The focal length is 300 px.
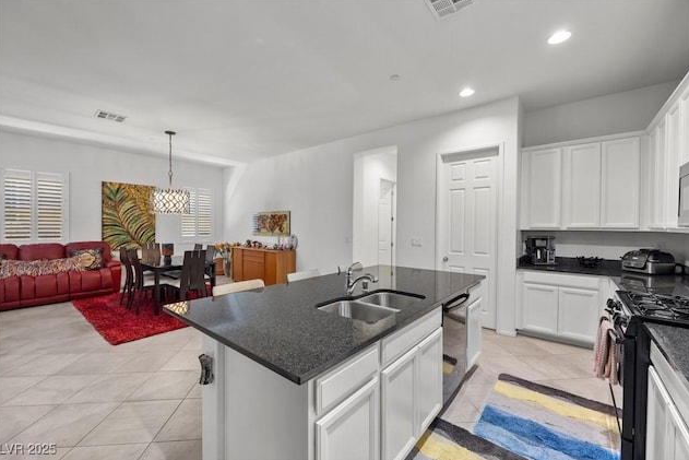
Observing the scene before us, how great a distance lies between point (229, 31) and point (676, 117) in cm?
350

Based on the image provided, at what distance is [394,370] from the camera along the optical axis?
140cm

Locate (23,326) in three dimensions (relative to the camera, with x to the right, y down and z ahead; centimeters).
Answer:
(-401, 120, 369)

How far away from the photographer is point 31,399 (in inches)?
87.3

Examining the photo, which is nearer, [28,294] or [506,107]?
[506,107]

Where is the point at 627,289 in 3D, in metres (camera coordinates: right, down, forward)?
(2.12, 0.44, 2.22)

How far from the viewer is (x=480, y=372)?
2.64 meters

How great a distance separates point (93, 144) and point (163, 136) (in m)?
1.76

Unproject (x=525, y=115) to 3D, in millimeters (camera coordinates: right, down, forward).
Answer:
(2376, -1505, 3878)

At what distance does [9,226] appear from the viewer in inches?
191

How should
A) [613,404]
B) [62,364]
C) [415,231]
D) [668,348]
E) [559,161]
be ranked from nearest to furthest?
[668,348]
[613,404]
[62,364]
[559,161]
[415,231]

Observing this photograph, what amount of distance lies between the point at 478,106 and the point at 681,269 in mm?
2579

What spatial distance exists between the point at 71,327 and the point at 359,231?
162 inches

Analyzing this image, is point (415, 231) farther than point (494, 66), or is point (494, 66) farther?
point (415, 231)

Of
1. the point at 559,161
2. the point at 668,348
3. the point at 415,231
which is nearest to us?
the point at 668,348

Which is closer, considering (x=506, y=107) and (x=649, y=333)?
(x=649, y=333)

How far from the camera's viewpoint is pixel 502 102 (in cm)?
347

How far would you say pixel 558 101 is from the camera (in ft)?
11.6

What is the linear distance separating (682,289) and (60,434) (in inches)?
175

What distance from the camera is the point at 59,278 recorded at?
15.2ft

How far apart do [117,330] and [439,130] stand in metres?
4.77

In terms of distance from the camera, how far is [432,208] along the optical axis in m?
4.03

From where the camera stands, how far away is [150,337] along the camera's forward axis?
3394mm
